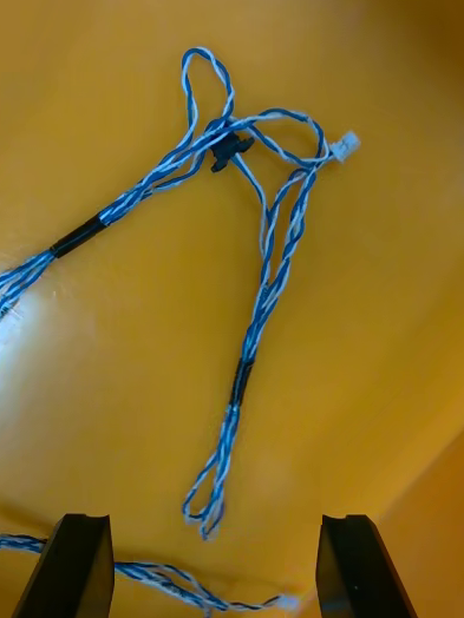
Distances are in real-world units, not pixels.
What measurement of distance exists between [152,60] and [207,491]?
154mm

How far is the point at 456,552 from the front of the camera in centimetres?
17.0

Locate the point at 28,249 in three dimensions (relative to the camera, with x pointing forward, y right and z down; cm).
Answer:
(14.6, -6.5, -1.9)

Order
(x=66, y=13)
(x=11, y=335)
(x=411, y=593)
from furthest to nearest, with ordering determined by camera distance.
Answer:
(x=411, y=593) > (x=11, y=335) > (x=66, y=13)

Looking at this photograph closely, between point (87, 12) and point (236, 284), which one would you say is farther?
point (236, 284)

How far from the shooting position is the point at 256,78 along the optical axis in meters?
0.138

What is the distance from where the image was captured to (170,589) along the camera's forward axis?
0.191 m

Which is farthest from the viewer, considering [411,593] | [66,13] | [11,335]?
[411,593]

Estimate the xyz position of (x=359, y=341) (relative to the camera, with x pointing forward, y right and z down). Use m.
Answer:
(0.172, 0.046, 0.012)

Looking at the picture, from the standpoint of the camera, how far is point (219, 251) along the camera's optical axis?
15.4cm

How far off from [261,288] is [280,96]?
6.1 cm

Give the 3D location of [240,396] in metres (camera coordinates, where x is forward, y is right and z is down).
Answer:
(0.170, 0.003, 0.032)

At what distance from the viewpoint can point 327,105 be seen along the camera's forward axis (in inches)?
5.66

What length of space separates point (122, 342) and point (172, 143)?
0.068 metres

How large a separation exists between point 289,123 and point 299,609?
0.671ft

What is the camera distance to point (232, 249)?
0.506 feet

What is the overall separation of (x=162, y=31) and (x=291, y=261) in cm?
8.0

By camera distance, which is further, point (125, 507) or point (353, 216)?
point (125, 507)

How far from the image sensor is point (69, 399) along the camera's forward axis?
165 mm

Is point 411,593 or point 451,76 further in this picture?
point 411,593

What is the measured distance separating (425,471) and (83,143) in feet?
0.590

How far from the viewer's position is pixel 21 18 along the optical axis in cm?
12.5

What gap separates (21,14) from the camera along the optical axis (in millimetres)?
125
